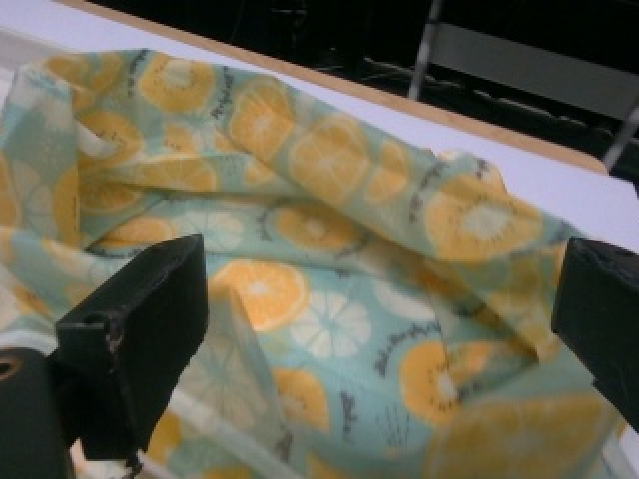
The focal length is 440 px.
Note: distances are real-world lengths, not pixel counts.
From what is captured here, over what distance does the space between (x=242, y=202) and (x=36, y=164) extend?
11.4 cm

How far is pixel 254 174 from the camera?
0.256 m

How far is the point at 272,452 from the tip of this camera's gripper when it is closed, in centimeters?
8.5

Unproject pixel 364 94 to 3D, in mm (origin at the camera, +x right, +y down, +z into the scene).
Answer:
(50, -160, 478)

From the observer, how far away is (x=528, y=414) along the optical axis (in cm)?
10.3

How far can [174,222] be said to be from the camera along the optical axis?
0.835ft

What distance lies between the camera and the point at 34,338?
0.543ft

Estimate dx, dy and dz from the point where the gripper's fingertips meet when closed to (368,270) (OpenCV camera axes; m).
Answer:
(0.015, 0.011, 0.134)

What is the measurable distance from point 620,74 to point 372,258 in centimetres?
160.1

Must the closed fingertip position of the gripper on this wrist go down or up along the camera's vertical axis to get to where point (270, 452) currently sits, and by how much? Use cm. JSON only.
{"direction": "down", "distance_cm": 6.8}

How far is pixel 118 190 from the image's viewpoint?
26.0 cm

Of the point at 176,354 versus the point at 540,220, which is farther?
the point at 540,220

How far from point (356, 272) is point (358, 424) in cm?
8.7

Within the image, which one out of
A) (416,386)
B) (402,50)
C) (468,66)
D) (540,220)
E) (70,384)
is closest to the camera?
(70,384)

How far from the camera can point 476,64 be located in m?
1.598

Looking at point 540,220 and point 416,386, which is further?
point 416,386

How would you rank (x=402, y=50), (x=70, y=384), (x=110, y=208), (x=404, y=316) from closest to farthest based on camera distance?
(x=70, y=384), (x=404, y=316), (x=110, y=208), (x=402, y=50)

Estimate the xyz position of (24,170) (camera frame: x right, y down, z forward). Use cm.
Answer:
(-11.6, -2.7, 17.5)

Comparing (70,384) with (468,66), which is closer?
(70,384)

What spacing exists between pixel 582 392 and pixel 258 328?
0.146 metres

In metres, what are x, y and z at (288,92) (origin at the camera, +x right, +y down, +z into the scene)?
(-0.017, -0.083, 0.244)

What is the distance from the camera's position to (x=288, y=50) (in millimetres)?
1840

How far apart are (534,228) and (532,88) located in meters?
1.655

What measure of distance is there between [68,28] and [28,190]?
38.6cm

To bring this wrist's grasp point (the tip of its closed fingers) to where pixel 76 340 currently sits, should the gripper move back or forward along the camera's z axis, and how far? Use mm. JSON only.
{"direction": "back", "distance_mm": 50}

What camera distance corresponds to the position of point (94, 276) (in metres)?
0.137

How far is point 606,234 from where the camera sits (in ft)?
1.006
